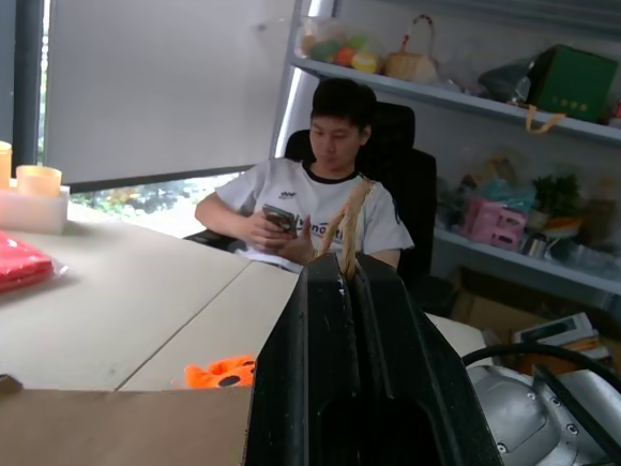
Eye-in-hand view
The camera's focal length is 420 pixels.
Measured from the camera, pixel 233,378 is 366 mm away.
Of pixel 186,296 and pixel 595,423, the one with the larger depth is pixel 186,296.
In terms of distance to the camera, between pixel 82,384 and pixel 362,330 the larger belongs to pixel 82,384.
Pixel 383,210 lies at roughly 1222 mm from the camera.
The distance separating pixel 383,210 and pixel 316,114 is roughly 333 mm.
